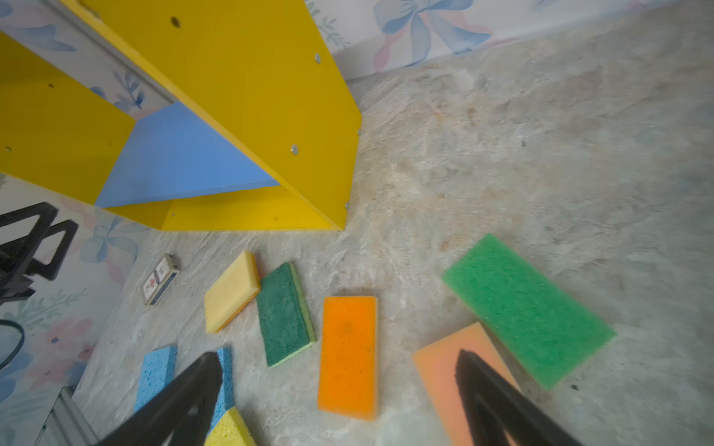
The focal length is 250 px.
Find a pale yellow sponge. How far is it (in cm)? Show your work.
Location: (236, 287)
Edge pixels: (205, 320), (255, 266)
Size in the image = sqrt((255 - 205)^2 + (320 - 266)^2) = 74 px
Physical size: about 12.4 cm
Depth = focal length * physical size / size in the image = 250 * 12.4 / 74 = 41.9 cm
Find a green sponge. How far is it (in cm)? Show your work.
Location: (549, 330)
Edge pixels: (496, 334), (552, 282)
Size in the image = sqrt((552 - 496)^2 + (334 - 282)^2) = 76 px
Physical size: about 6.6 cm
Depth = focal length * physical size / size in the image = 250 * 6.6 / 76 = 21.7 cm
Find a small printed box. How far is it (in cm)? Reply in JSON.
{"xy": [164, 273], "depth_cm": 51.7}
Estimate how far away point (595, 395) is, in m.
0.203
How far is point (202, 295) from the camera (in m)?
0.466
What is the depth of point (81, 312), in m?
0.596
